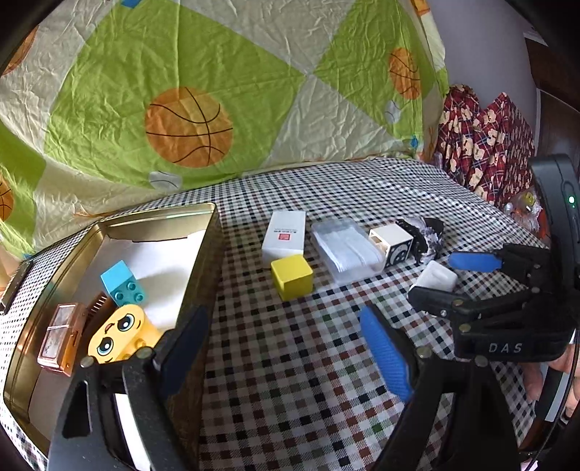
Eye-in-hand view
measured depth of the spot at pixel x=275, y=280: 19.5 centimetres
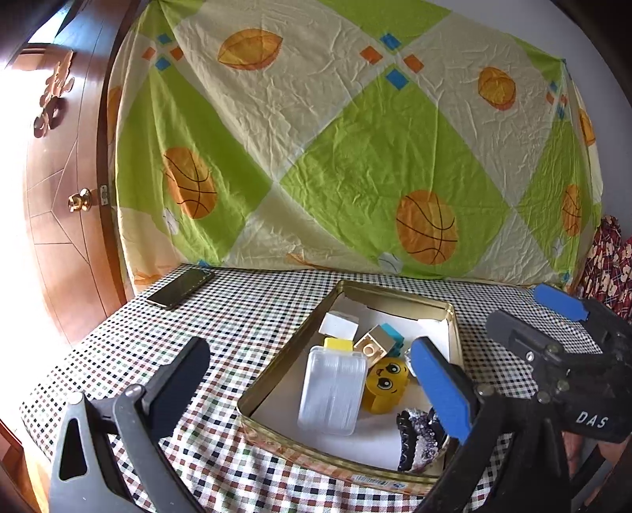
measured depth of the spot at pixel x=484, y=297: 44.9 centimetres
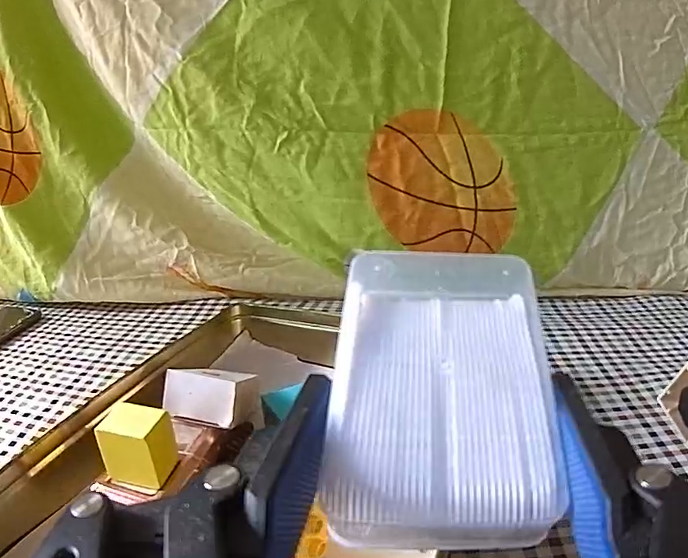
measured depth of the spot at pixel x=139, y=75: 42.5 centimetres
